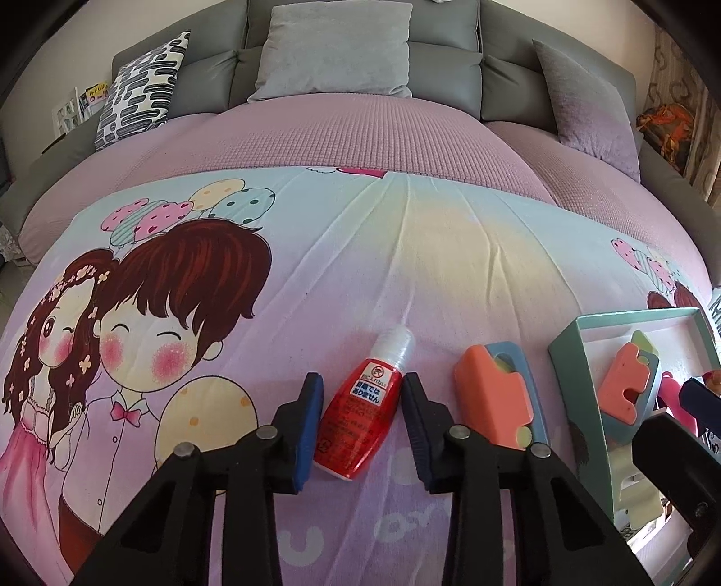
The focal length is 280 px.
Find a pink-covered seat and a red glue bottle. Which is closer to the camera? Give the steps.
Pink-covered seat: pixel (579, 181), depth ≈ 33.5 cm
Red glue bottle: pixel (356, 422), depth ≈ 10.5 cm
Depths: 10.5 < 33.5
Closer to the camera: red glue bottle
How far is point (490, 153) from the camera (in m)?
0.335
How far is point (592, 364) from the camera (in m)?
0.128
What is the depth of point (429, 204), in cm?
21.3
